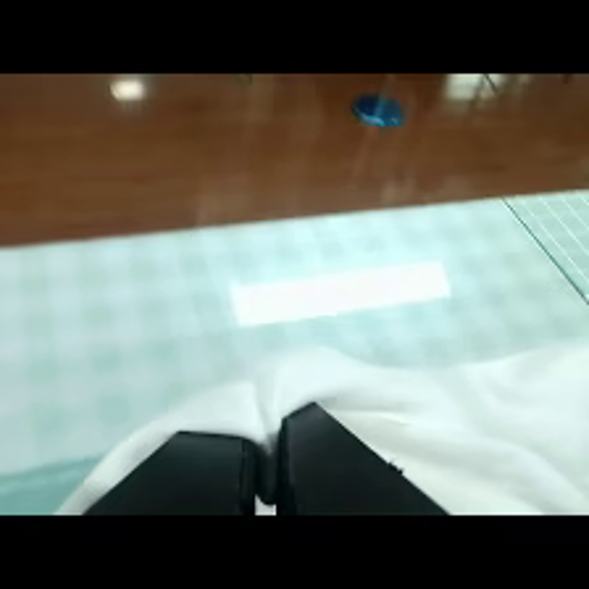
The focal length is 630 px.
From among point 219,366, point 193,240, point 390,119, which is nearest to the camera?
point 219,366

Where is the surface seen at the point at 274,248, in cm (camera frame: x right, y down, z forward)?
(0.1, -9.1, 102.4)

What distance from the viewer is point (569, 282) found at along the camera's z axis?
1.071m

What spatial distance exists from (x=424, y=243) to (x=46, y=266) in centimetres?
61.5

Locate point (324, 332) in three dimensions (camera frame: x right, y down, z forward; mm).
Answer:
(73, 41, 920)

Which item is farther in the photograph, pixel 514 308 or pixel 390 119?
pixel 390 119

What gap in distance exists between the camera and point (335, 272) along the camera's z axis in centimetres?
100.6

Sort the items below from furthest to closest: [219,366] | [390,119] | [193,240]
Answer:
1. [390,119]
2. [193,240]
3. [219,366]

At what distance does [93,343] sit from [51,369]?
6.6 centimetres

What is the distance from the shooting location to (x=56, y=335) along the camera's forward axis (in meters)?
0.850

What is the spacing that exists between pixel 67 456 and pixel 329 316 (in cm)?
41.6

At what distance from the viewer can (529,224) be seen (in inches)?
45.74

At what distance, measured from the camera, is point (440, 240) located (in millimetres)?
1095

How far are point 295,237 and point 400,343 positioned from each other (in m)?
0.254

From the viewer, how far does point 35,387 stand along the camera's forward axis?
79.2 centimetres

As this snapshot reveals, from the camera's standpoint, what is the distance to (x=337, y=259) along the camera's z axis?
1027 millimetres

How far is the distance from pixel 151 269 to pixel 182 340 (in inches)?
5.67

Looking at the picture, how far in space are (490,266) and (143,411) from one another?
0.629 m

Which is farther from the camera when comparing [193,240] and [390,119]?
[390,119]

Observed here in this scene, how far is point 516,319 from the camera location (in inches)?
39.17

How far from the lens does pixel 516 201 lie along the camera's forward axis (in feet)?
3.950

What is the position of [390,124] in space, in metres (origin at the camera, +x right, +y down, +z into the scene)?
(0.460, -0.713, 2.501)

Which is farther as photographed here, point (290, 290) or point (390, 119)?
point (390, 119)
